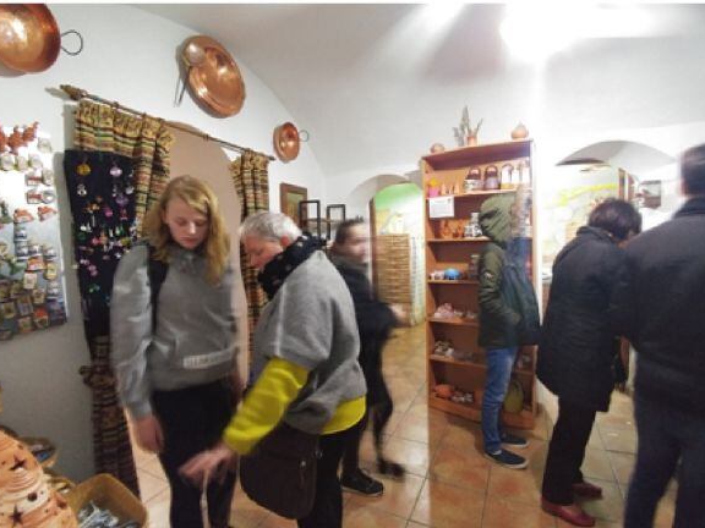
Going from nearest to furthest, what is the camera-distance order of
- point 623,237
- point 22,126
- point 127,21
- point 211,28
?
point 623,237, point 22,126, point 127,21, point 211,28

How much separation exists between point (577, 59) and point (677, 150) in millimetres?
1341

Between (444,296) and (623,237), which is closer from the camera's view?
(623,237)

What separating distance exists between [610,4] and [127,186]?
200 centimetres

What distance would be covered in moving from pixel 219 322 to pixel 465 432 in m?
1.52

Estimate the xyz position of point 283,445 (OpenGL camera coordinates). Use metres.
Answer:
(-0.15, -0.40, -0.70)

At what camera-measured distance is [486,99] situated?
1895mm

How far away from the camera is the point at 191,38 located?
63.9 inches

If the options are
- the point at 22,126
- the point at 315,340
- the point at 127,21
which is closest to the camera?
the point at 315,340

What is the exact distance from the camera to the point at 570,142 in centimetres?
162

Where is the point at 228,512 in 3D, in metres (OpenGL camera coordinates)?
(-0.40, -0.81, -1.04)

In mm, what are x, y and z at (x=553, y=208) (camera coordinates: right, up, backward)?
(1139, 314, -1769)

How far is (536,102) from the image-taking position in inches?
69.0

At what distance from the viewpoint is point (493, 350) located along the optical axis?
148cm

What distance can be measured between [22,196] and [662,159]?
1.74m

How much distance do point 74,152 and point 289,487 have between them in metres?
1.35

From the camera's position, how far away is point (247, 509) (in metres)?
1.25

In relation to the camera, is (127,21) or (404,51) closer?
(127,21)

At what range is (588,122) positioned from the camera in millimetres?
1514

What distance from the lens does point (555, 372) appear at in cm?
107

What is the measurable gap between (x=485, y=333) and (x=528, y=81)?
4.59 feet

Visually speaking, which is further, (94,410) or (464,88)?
(464,88)

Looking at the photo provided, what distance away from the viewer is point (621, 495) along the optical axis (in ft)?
3.79
